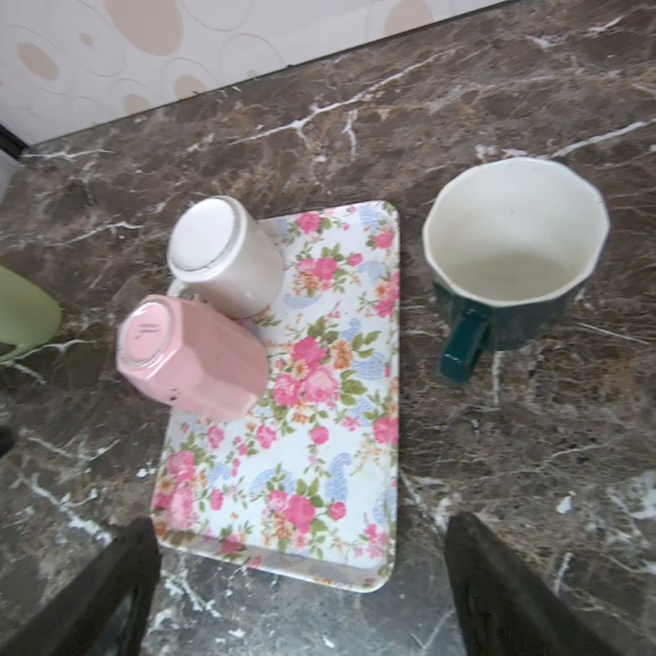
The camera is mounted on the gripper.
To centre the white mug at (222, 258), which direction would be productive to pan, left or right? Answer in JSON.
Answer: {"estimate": "left"}
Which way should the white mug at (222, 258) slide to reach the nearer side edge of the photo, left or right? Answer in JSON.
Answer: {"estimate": "left"}
